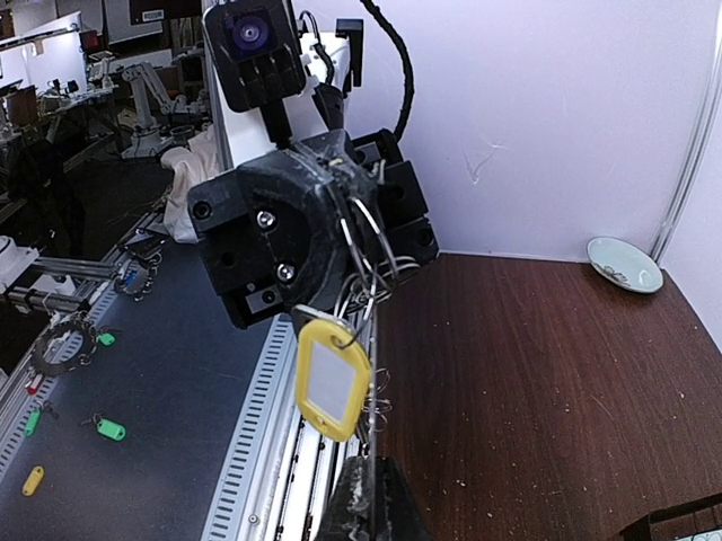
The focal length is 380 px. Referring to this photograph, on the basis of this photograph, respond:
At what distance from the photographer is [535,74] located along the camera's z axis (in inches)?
23.64

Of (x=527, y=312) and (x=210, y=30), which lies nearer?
(x=210, y=30)

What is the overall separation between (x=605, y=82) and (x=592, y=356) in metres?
0.512

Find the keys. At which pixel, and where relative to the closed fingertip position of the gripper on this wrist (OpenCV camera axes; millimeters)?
(333, 380), offset (-9, -30, -11)

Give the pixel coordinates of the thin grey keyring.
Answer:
[371,241]

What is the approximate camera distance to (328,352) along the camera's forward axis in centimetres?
8.1

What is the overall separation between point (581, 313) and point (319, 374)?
67.0 centimetres

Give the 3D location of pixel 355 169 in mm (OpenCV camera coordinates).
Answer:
(-2, -23, 89)

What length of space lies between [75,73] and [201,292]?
390.0 centimetres

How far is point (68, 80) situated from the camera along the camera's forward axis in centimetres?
270.1

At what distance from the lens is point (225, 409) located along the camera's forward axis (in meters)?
0.461

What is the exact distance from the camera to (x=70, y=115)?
2.804 meters

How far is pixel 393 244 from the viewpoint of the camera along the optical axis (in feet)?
0.544

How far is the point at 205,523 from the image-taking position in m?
0.335

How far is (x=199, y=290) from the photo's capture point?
2.129 ft

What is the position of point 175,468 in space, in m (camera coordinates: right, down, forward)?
(-0.233, 0.246, 0.385)

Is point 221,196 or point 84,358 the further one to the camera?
point 84,358

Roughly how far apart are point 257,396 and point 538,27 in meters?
0.755

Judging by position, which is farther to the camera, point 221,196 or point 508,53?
point 508,53
